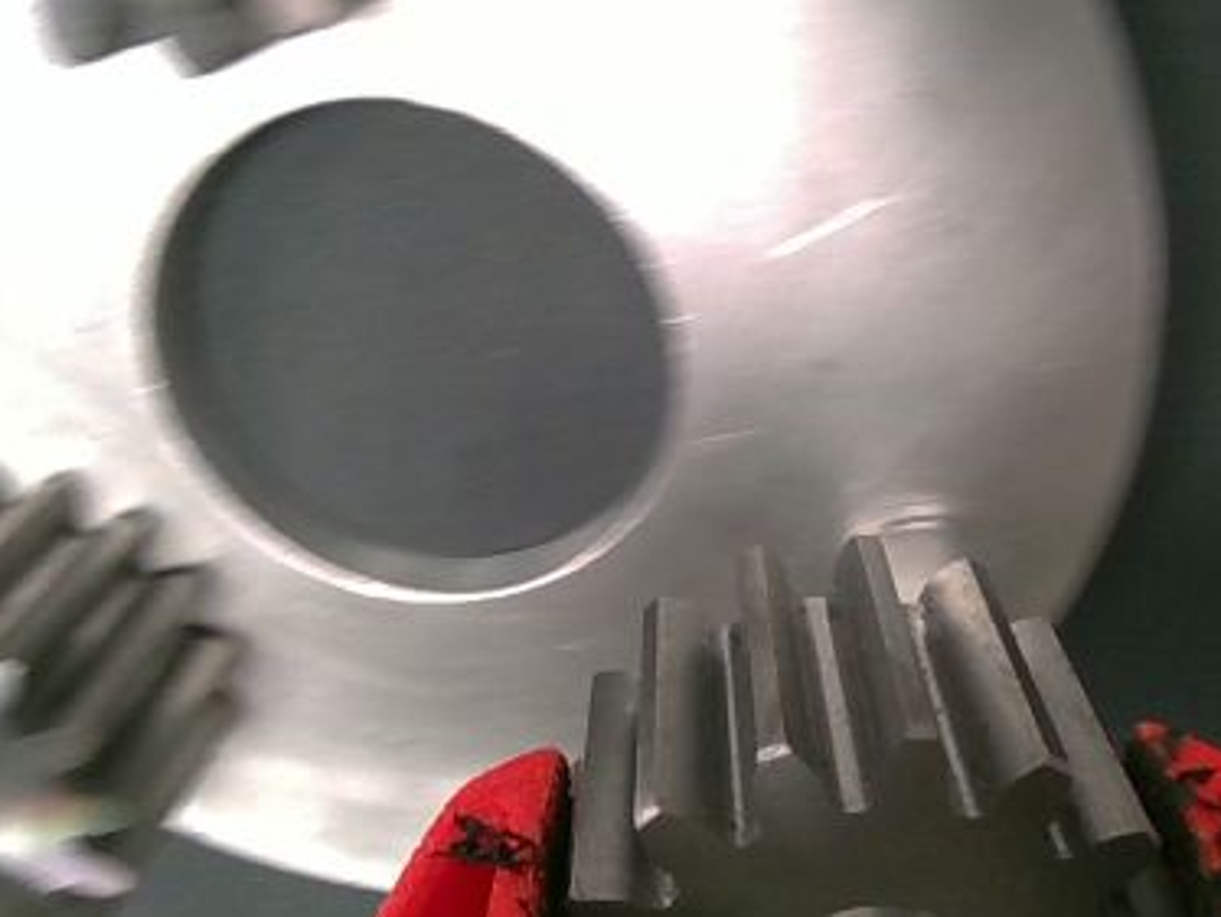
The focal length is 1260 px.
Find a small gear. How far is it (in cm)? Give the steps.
Pixel: (870, 889)
Edge pixels: (572, 868), (1157, 868)
Size in pixels = 1157 - 572 = 585 px
True size: about 3.8 cm
Depth = focal length * true size / size in pixels = 1260 * 3.8 / 585 = 8.2 cm
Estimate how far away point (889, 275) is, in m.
0.12
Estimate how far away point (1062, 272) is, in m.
0.12
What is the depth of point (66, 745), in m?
0.12
